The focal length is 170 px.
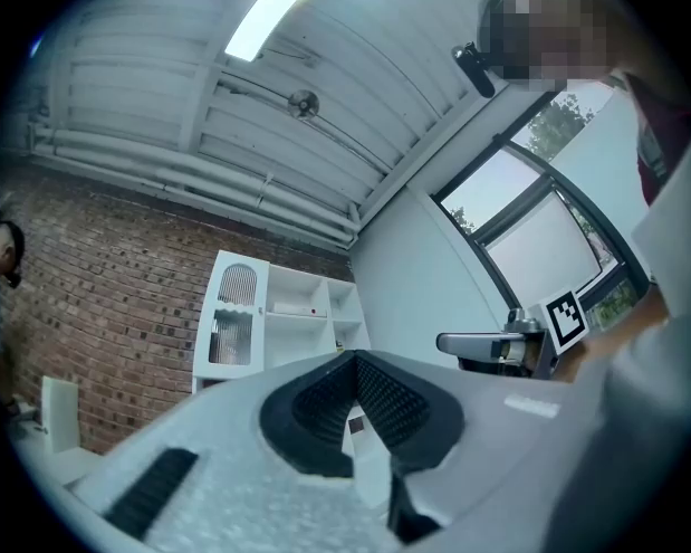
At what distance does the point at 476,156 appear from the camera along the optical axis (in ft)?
3.962

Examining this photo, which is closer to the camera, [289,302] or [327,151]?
[289,302]

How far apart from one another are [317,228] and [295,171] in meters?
0.610

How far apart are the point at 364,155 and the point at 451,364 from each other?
1891 millimetres

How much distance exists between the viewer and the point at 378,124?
3.833ft

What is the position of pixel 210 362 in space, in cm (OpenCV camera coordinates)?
(-56.1, 36.2, 55.4)

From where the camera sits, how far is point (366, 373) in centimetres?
10.0

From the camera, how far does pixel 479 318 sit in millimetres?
868

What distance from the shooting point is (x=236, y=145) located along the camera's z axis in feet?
3.562

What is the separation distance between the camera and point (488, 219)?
45.15 inches

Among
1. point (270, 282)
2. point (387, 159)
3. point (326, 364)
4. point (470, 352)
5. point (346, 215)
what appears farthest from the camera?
point (346, 215)

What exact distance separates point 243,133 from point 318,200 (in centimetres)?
98.6

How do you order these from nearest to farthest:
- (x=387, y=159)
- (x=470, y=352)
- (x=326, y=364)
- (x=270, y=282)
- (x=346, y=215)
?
(x=326, y=364) < (x=470, y=352) < (x=270, y=282) < (x=387, y=159) < (x=346, y=215)

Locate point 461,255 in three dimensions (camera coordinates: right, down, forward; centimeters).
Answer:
(81.0, -14.4, 103.1)

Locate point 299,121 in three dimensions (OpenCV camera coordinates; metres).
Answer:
(-0.387, -1.284, 1.065)

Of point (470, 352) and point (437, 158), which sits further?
point (437, 158)

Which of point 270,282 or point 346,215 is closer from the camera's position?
point 270,282

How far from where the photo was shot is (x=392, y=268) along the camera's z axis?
152.1cm

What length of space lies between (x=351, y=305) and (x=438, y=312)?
0.662 metres

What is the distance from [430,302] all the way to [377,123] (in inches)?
62.52

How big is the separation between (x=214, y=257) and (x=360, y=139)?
1575 mm

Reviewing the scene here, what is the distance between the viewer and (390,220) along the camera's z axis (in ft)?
5.452

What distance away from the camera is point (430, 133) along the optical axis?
1.205 metres
